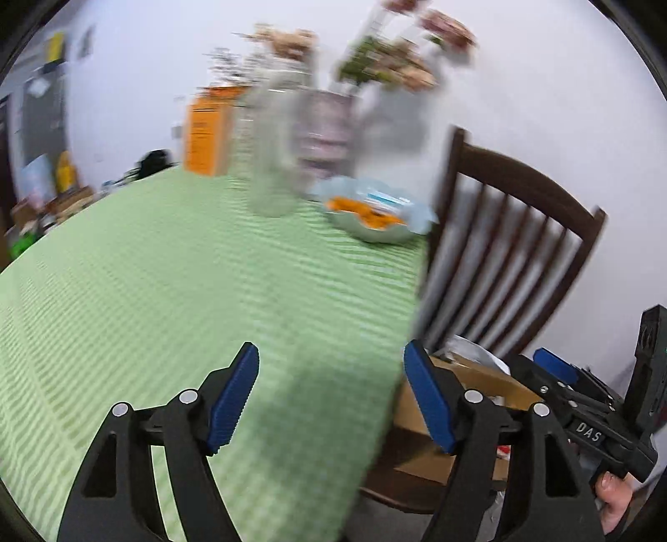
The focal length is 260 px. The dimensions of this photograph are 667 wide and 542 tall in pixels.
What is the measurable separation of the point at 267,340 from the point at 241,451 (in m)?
0.118

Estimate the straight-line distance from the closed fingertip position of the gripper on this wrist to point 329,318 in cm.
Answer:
15.8

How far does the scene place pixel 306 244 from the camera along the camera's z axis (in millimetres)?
389

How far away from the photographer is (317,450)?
0.175 metres

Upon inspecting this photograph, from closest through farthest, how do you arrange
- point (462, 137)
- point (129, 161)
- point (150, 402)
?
point (150, 402), point (462, 137), point (129, 161)

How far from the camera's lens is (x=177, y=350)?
0.223 m

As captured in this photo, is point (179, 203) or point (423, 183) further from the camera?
point (423, 183)

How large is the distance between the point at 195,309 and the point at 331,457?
0.214m

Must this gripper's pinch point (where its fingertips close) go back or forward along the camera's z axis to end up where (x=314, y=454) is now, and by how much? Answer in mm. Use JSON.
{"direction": "forward", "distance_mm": 41}

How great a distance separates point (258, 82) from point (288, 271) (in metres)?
0.306

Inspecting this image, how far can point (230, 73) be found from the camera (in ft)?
1.492

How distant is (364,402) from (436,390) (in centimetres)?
15.3

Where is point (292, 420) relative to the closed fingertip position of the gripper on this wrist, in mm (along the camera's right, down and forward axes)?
(-31, 83, 62)

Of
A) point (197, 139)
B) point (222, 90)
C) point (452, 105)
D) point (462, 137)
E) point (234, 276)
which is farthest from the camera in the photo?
point (197, 139)

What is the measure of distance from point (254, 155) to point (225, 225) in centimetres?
13.2

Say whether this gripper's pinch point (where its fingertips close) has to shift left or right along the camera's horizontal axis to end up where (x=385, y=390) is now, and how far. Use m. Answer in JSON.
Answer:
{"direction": "right", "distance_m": 0.054}

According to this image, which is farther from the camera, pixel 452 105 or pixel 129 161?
pixel 129 161

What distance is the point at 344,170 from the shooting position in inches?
24.17

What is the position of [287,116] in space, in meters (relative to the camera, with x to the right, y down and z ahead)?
(-0.069, -0.271, 0.357)

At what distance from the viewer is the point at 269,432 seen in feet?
0.594

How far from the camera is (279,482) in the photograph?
14.9 centimetres

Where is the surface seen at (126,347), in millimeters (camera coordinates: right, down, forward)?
(-219, 73, 206)

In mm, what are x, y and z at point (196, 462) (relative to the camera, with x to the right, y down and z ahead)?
(-33, 46, 46)

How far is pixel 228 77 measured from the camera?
45.8 centimetres

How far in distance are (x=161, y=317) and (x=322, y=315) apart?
0.627 feet

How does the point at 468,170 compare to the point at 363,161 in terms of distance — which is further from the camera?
the point at 363,161

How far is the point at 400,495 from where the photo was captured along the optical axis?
0.351 meters
